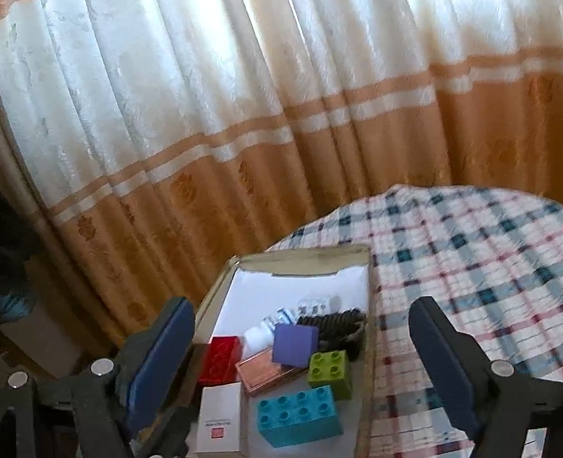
the spot at pixel (346,202) distance from lens = 29in
lens-to-spot at pixel (273,156) distance = 29in
the spot at pixel (46,257) distance from viewpoint = 40in
the spot at pixel (467,76) camera distance = 21in
the spot at pixel (225,24) rearward offset from the spot at pixel (353,249) = 7in
distance from camera to the spot at pixel (211,375) = 12in
